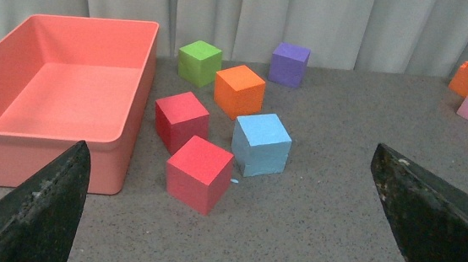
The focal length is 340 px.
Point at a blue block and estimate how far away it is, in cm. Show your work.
Location: (263, 144)
Edges: (259, 115), (264, 174)
Size in pixels = sqrt((264 - 259)^2 + (174 - 115)^2) = 59 px
Real size: about 8.1 cm
Depth = focal length * real size / size in pixels = 340 * 8.1 / 59 = 46.7 cm
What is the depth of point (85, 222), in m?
0.39
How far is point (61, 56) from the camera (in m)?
0.68
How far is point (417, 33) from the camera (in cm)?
66.3
